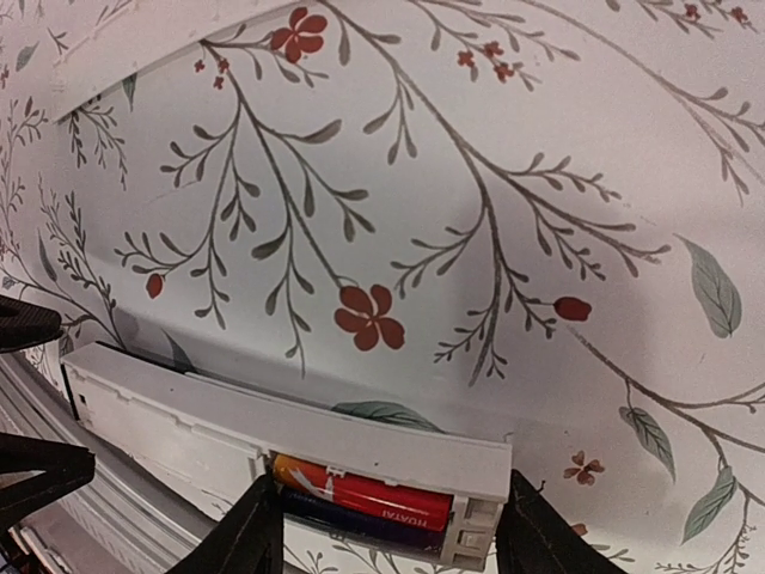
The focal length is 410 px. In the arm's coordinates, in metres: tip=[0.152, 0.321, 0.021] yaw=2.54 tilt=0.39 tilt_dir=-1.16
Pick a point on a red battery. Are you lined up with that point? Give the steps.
Red battery: at (404, 505)
Where the gripper would land: (389, 493)
Error right in the picture ≈ 0.006 m
Error up in the picture ≈ 0.005 m (measured in the arm's xy plane; from this camera angle, the point appears below the landing spot)
Picture right, in the arm's axes = (cos(yaw), sin(yaw)) = (cos(2.54), sin(2.54)) = (-0.824, 0.566)
Picture up, in the arm's axes = (-sin(yaw), cos(yaw)) = (-0.566, -0.824)
Move = error right · picture right + error up · picture up = 0.006 · (-0.824, 0.566) + 0.005 · (-0.566, -0.824) = (-0.008, -0.001) m
Goal = tip + move = (0.152, 0.321) + (-0.008, -0.001) = (0.144, 0.320) m
Length of the move = √((-0.008)² + (-0.001)²) = 0.008 m
Lined up (within 0.02 m)? 0.008 < 0.02, so yes
